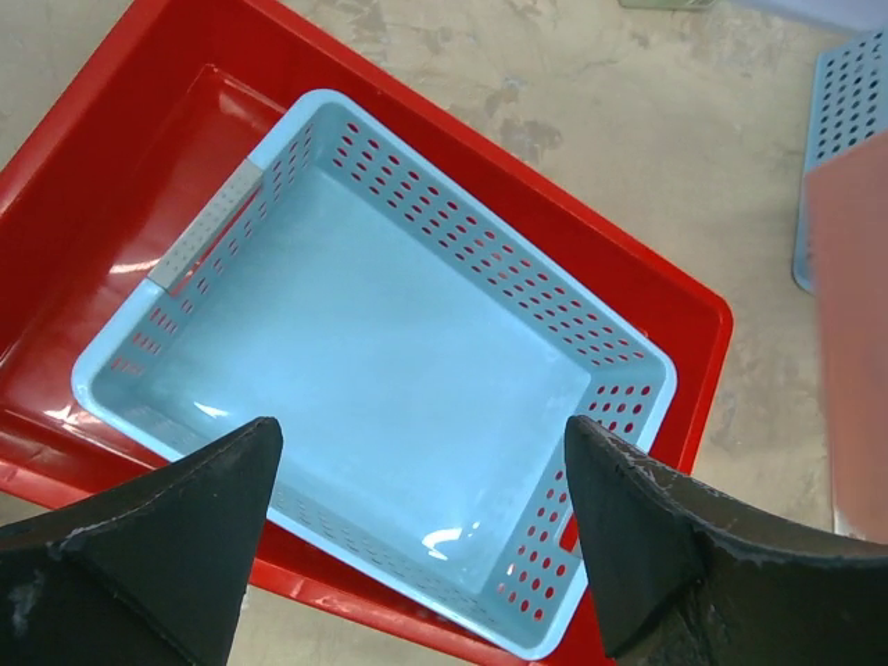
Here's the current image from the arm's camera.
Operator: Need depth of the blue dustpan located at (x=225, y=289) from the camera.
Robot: Not in frame.
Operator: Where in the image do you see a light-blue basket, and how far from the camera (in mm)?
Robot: (x=389, y=361), 387 mm
